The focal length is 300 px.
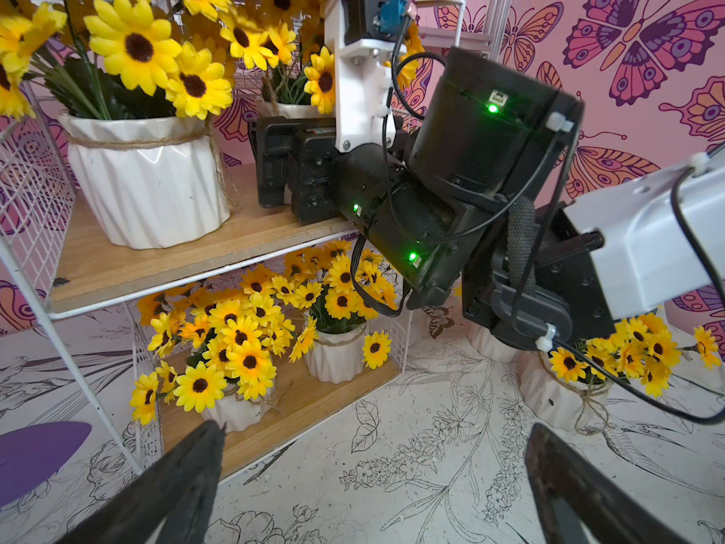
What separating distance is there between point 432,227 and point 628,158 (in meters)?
0.627

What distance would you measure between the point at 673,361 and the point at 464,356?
24.2 cm

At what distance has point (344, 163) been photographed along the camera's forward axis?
0.739ft

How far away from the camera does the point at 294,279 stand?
0.363 metres

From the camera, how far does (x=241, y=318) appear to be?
0.964 ft

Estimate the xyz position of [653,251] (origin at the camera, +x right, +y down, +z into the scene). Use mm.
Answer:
(151, -10, 152)

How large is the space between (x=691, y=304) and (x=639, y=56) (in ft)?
1.401

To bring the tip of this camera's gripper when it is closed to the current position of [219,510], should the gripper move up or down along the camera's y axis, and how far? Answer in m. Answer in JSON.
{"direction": "down", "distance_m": 0.176}

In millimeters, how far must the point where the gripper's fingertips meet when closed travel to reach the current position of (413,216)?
126

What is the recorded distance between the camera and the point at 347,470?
0.349 m

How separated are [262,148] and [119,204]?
0.097 meters

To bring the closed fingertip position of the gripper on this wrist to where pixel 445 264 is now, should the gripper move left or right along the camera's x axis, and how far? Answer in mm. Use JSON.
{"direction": "right", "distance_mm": 46}

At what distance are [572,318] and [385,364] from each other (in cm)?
30.3

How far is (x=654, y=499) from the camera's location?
1.083ft

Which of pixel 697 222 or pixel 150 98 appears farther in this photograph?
pixel 150 98

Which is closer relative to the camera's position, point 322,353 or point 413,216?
point 413,216

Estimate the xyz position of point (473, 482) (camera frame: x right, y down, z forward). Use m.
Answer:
(0.125, 0.221, 0.341)

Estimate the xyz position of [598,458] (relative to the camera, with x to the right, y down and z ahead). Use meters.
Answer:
(0.287, 0.212, 0.361)

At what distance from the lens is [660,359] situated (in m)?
0.302

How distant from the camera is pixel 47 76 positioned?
0.577 ft

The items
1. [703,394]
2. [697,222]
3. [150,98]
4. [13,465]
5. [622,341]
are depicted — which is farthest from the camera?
[703,394]

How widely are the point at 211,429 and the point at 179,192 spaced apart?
17.6 centimetres

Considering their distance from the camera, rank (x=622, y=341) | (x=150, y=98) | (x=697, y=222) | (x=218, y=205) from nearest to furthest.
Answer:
1. (x=697, y=222)
2. (x=150, y=98)
3. (x=218, y=205)
4. (x=622, y=341)

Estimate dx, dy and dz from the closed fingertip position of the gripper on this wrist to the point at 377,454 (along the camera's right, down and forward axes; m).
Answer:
(0.014, 0.153, 0.266)

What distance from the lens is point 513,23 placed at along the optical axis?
0.675 m

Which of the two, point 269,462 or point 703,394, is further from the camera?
point 703,394

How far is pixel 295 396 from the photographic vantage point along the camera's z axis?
0.405m
